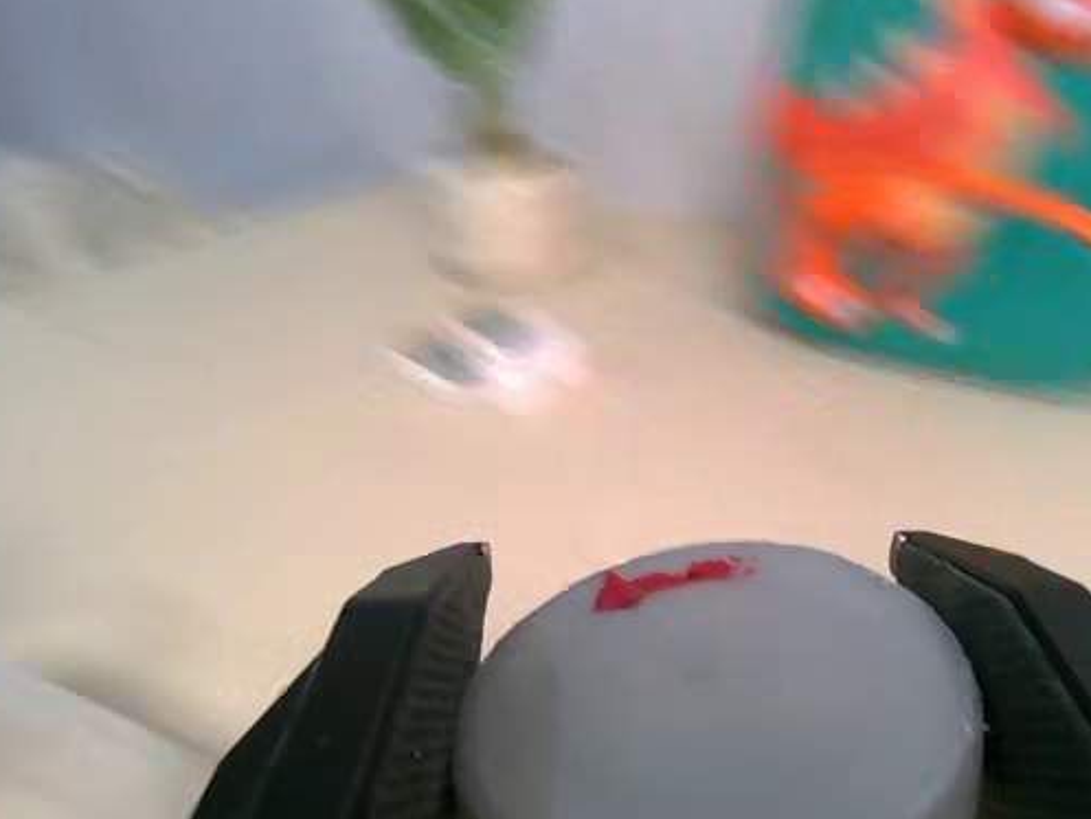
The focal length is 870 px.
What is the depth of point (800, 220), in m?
0.460
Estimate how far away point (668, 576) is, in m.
0.089
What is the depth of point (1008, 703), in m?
0.072
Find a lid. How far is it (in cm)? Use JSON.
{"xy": [716, 752], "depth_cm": 6.9}
